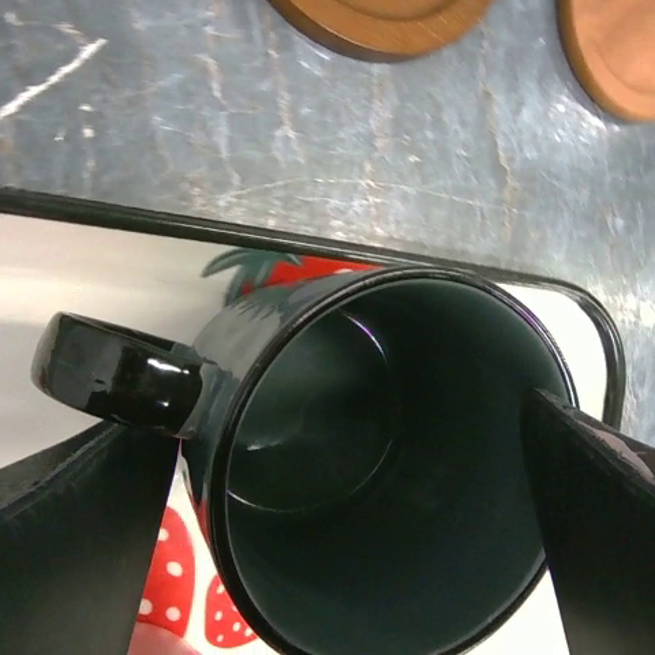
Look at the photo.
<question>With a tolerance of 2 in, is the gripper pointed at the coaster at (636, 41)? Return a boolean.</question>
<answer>False</answer>
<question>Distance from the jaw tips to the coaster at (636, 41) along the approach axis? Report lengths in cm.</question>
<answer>17.9</answer>
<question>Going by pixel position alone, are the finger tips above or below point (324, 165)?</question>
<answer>Below</answer>
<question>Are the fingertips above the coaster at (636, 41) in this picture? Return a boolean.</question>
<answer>False</answer>
